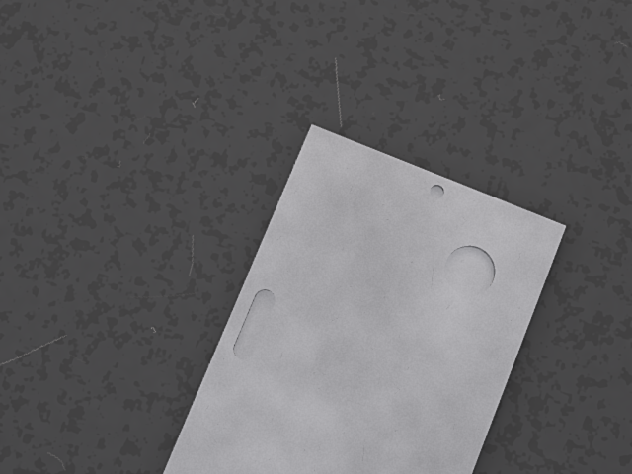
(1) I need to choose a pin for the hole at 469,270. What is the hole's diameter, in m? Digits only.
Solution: 0.025
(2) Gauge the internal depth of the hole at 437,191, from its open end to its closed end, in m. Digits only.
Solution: 0.003
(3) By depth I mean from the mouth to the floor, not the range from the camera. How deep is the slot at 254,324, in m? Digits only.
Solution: 0.004
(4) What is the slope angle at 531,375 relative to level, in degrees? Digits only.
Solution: 0
